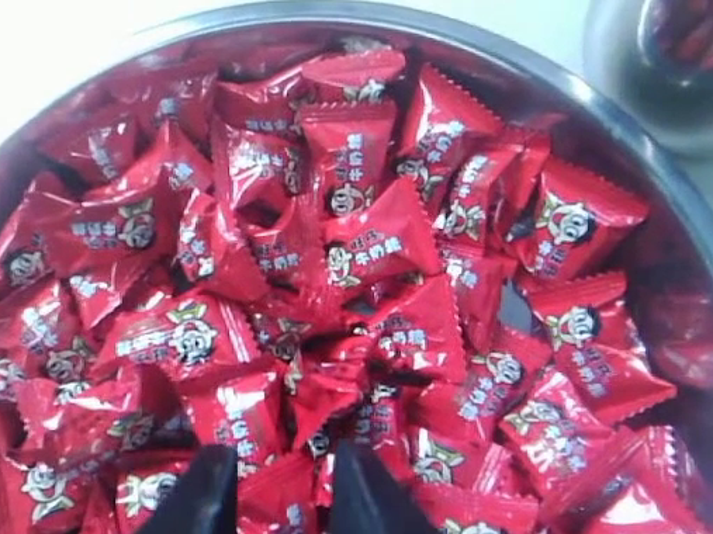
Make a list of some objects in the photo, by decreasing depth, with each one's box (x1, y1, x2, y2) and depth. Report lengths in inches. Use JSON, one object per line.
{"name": "red wrapped candy", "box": [212, 122, 302, 214], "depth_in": 8.3}
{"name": "red wrapped candy", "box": [39, 104, 139, 185], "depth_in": 8.2}
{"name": "red wrapped candy", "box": [300, 101, 397, 216], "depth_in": 8.2}
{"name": "red wrapped candy", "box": [397, 63, 502, 214], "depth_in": 8.1}
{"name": "red wrapped candy", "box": [301, 49, 406, 103], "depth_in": 8.1}
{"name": "red wrapped candy", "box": [323, 180, 442, 297], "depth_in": 8.0}
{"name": "red wrapped candy", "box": [505, 157, 648, 281], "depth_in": 7.6}
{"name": "red wrapped candy", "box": [364, 275, 465, 382], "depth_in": 7.6}
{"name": "red wrapped candy", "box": [413, 326, 550, 443], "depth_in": 7.4}
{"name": "red wrapped candy", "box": [529, 273, 676, 423], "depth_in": 7.4}
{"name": "red wrapped candy", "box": [176, 191, 269, 302], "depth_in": 7.4}
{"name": "red wrapped candy", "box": [96, 292, 260, 381], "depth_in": 7.3}
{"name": "red wrapped candy", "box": [180, 368, 285, 478], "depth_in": 7.0}
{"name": "red wrapped candy", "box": [501, 367, 613, 497], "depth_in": 7.0}

